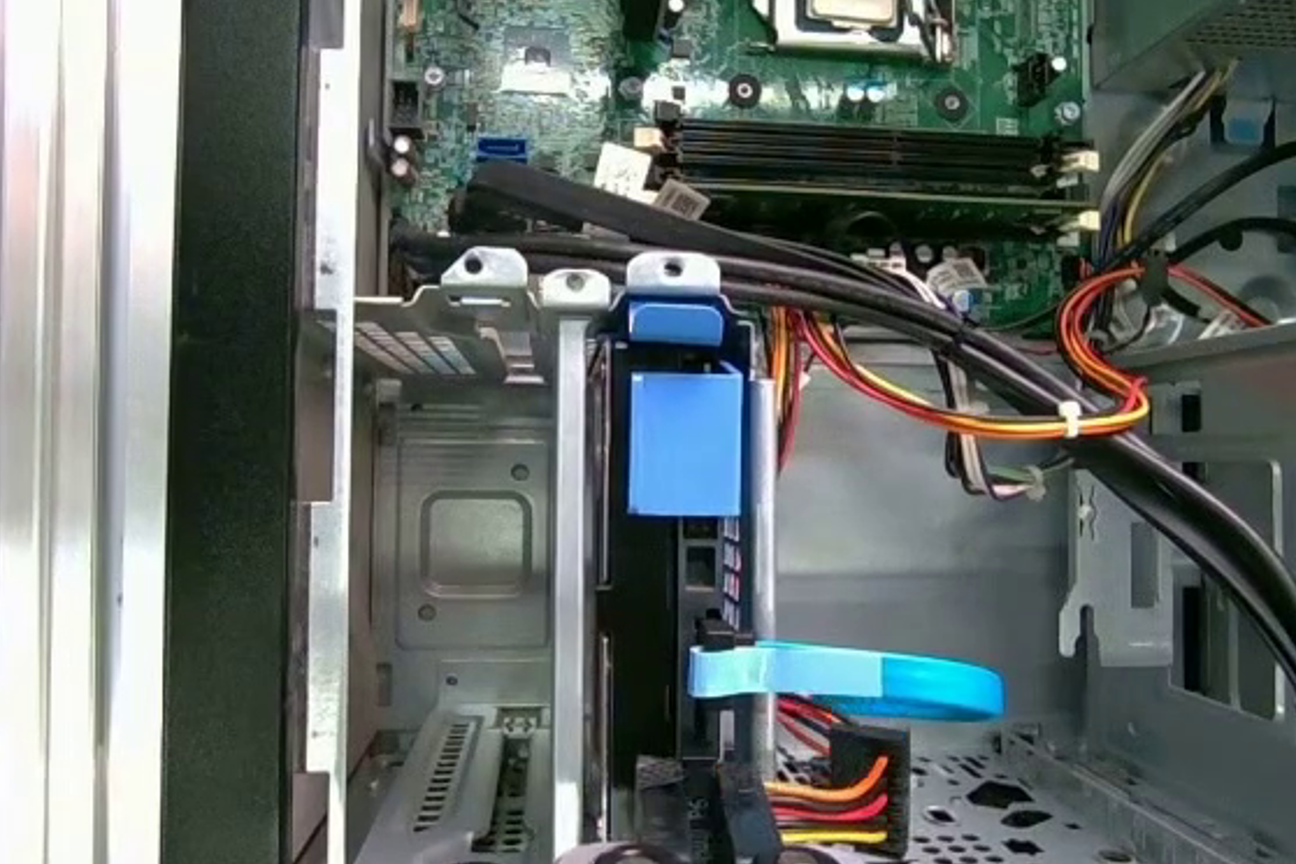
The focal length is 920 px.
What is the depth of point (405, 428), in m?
0.313
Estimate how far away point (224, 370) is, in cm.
14.4
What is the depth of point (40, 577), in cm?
30.1
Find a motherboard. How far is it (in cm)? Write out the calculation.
Location: (828, 52)
Endpoints: (391, 95), (1083, 95)
Apparent size = 1083 - 391 = 692 px
Real size ~ 24.3 cm
Distance = focal length * real size / apparent size = 920 * 24.3 / 692 = 32.3 cm
